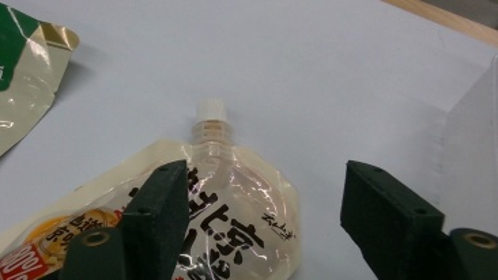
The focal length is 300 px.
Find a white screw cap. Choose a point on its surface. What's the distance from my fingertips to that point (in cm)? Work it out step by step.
Where the fingertips would meet: pixel (263, 179), depth: about 11.2 cm
White screw cap: pixel (211, 112), depth: about 18.1 cm
Ahead = object depth - fingertip depth = 18.1 - 11.2 = 6.9 cm
Right of the fingertips: about -2.6 cm
Down from the fingertips: about -3.8 cm
Distance = sqrt(ahead^2 + right^2 + down^2) = sqrt(6.9^2 + (-2.6)^2 + (-3.8)^2) = 8.3 cm
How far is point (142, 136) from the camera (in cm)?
16.5
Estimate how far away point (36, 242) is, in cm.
11.2
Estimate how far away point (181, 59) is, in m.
0.205
